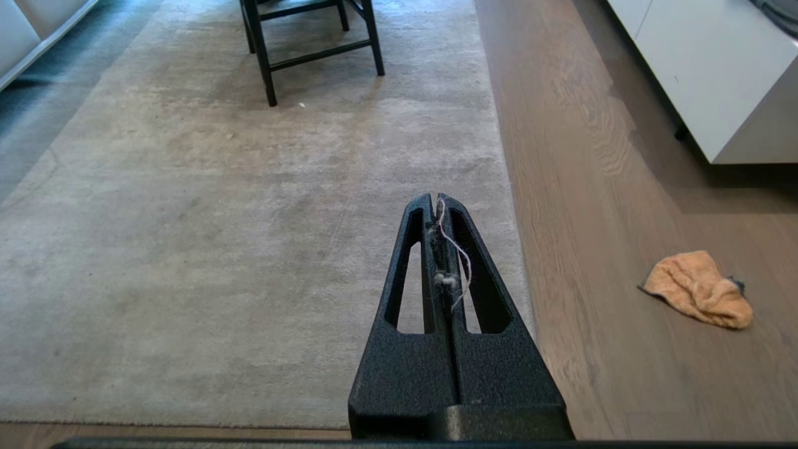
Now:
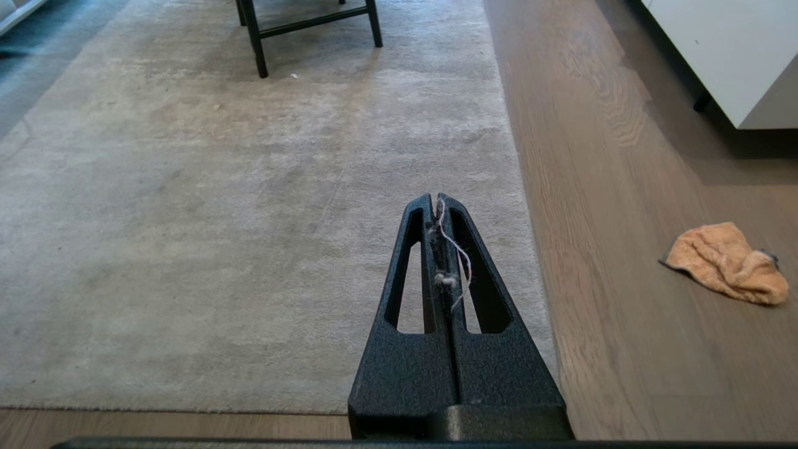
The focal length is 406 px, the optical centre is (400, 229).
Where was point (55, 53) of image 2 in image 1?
[76, 81]
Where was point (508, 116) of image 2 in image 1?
[502, 146]
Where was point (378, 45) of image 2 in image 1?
[380, 73]
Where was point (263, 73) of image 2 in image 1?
[272, 102]
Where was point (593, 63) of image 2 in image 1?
[583, 92]
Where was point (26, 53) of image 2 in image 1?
[49, 82]
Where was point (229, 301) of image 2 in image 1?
[247, 324]
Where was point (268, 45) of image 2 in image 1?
[276, 74]
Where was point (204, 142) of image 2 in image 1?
[219, 171]
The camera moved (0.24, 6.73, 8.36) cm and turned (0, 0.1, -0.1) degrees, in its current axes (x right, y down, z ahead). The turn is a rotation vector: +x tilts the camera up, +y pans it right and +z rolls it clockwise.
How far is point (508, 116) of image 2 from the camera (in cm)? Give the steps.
In image 1: (502, 146)
Lens distortion: small
Corrected for the turn = (502, 146) rotated by (0, -0.1, 0.1) degrees = (501, 146)
Disparity in y = 146 - 116 = 30 px
Pixels from centre = 146 - 229 = -83 px
Depth = (focal length · move down - pixels from centre · move ahead) / disparity = (406 · 6.73 - (-83) · 8.36) / 30 = (2732.38 - (-693.88)) / 30 = 3426.26 / 30 = 114.2 cm
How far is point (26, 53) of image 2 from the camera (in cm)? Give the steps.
In image 1: (49, 82)
Lens distortion: small
Corrected for the turn = (49, 82) rotated by (0, -0.1, 0.1) degrees = (48, 81)
Disparity in y = 81 - 53 = 28 px
Pixels from centre = 81 - 229 = -148 px
Depth = (focal length · move down - pixels from centre · move ahead) / disparity = (406 · 6.73 - (-148) · 8.36) / 28 = (2732.38 - (-1237.28)) / 28 = 3969.66 / 28 = 141.8 cm
